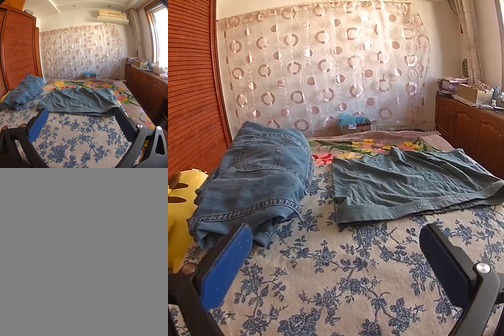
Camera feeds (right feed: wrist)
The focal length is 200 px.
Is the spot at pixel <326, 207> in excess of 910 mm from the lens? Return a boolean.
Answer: false
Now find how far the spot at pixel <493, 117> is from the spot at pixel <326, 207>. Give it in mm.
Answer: Looks like 1612 mm.
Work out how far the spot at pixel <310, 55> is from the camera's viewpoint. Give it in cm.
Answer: Its depth is about 185.4 cm.
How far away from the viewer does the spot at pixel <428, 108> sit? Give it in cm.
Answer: The spot at pixel <428, 108> sits about 212.8 cm away.
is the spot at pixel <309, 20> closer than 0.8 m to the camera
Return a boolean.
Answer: false
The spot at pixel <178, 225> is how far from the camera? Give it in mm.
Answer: Approximately 476 mm.
